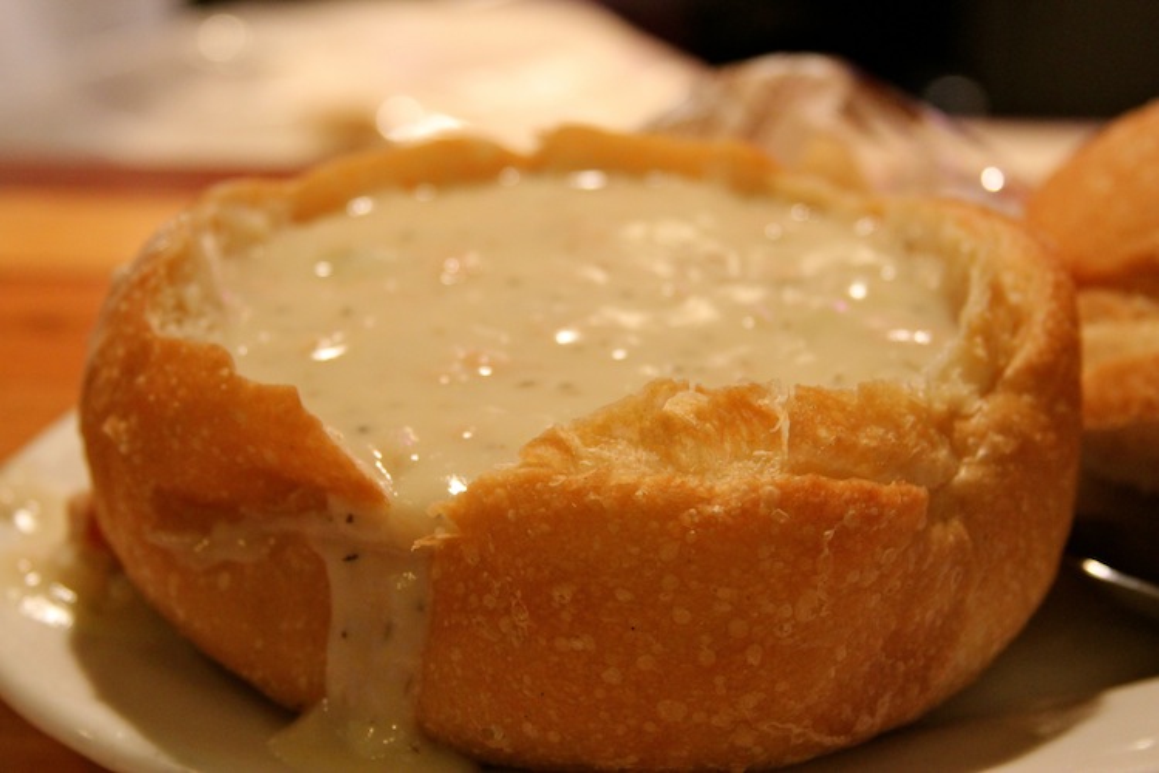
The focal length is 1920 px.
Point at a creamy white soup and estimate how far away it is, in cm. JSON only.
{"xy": [540, 351], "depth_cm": 29.3}
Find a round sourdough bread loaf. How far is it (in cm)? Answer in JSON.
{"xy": [591, 453], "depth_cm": 26.0}
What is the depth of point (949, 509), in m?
0.269
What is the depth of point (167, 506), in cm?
27.7
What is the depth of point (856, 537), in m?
0.256
